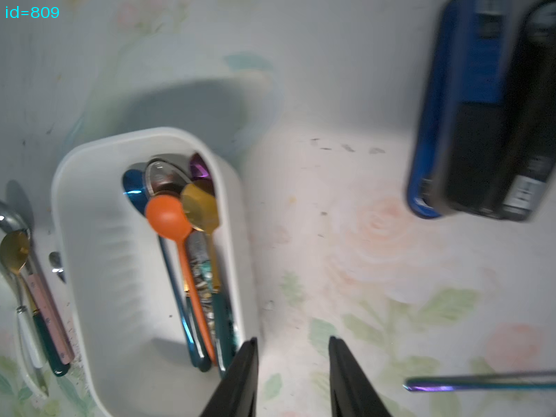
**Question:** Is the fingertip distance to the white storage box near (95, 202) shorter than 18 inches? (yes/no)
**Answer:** yes

